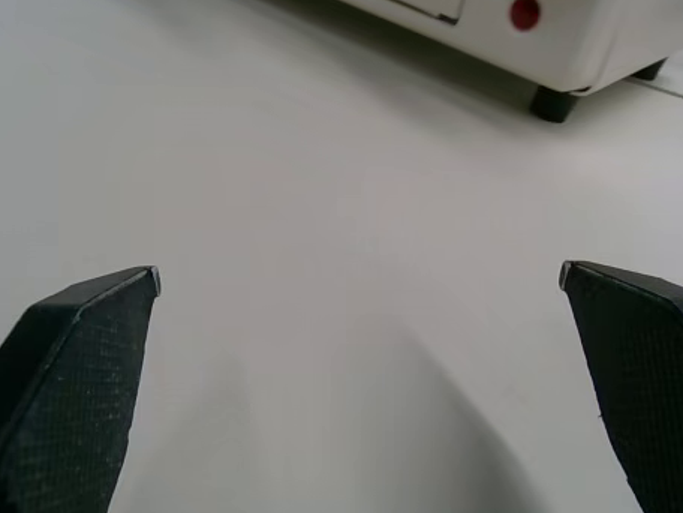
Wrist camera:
what depth is the point at column 388, row 408 at
I need it in centimetres. Number only. -> 12.3
depth check: the point at column 433, row 162 beyond the point at column 322, row 29? Write 1 for yes and 0 for no. -> 0
Quick one: depth of the point at column 199, row 438? I need it in centimetres. Number only. -> 10.8
What's the camera depth reading for the point at column 53, row 429? I need it in centimetres. Number only. -> 6.5
Which is nearer in depth, the point at column 499, row 405 or the point at column 280, row 30? -> point at column 499, row 405
